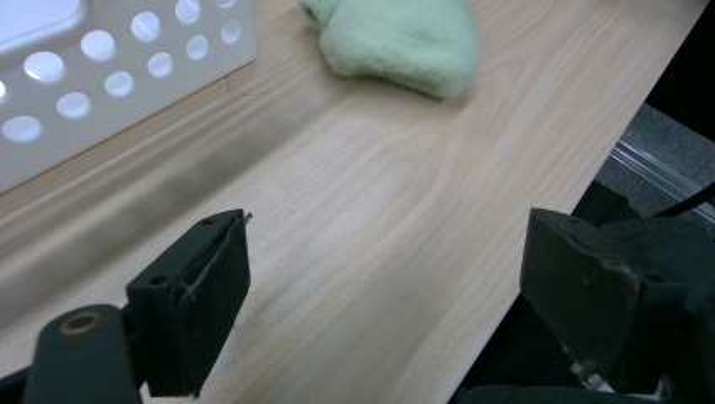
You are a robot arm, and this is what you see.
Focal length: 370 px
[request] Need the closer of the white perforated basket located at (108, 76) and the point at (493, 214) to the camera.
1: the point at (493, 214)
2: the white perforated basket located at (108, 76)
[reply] 2: the white perforated basket located at (108, 76)
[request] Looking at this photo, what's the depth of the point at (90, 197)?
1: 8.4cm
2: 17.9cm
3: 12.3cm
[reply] 3: 12.3cm
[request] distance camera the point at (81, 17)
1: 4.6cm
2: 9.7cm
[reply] 2: 9.7cm
